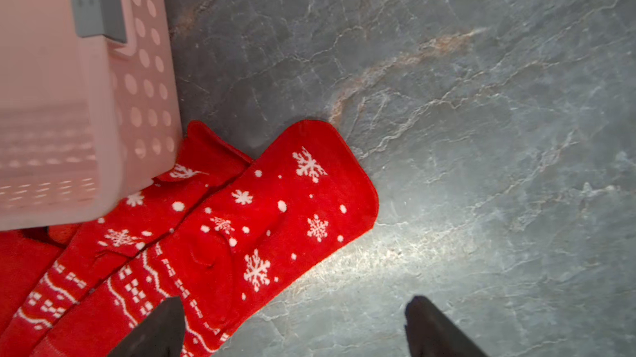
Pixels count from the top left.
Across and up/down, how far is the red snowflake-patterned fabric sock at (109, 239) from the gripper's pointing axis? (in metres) It's 0.116m left and 0.037m down.
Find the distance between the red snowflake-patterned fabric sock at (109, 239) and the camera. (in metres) I'd say 0.178m.
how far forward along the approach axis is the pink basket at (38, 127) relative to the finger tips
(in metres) About 0.121m.
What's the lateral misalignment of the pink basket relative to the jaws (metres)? Best guess: 0.178m left.
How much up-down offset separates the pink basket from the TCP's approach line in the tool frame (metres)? 0.018m up relative to the gripper axis.
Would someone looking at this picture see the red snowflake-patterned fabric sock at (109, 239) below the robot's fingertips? No.
